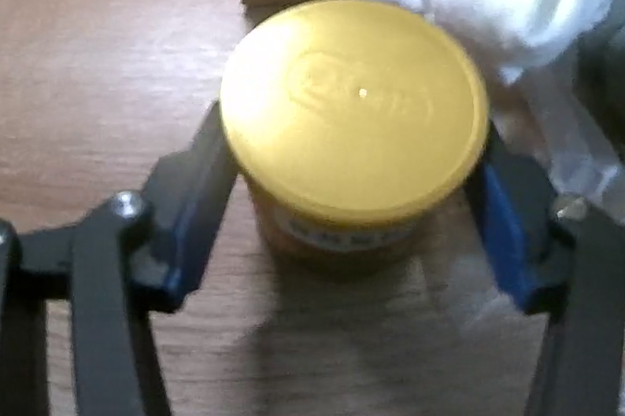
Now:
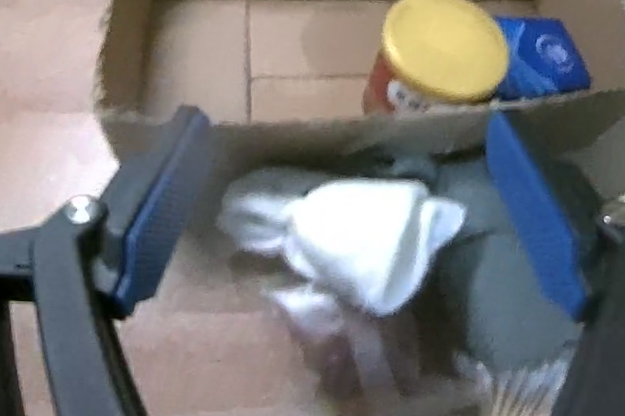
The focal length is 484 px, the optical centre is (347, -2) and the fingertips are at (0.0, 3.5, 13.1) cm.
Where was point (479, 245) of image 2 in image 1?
out of view
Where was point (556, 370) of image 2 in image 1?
out of view
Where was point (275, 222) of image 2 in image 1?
[410, 7]
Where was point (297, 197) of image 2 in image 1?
out of view
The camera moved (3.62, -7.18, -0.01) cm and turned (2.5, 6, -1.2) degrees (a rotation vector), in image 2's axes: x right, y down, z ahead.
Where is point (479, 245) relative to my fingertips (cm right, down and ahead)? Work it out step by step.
Same point in image 1: out of view, so can't triangulate
Estimated depth: about 15.3 cm
Right of the camera: about 4.8 cm
Down from the camera: about 8.9 cm
From the fingertips = (right, down, depth) - fingertips = (4.8, 8.9, 15.3) - (0.0, 3.5, 13.1) = (4.8, 5.4, 2.2) cm
Would the fingertips close on that exact spot? no
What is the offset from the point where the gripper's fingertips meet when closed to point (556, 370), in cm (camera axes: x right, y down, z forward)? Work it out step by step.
Same point in image 1: out of view, so can't triangulate
Estimated depth: about 13.1 cm
Right of the camera: about 8.0 cm
Down from the camera: about 14.3 cm
From the fingertips = (right, down, depth) - fingertips = (8.0, 14.3, 13.1) - (0.0, 3.5, 13.1) = (8.0, 10.8, 0.0) cm
Would the fingertips close on that exact spot? no
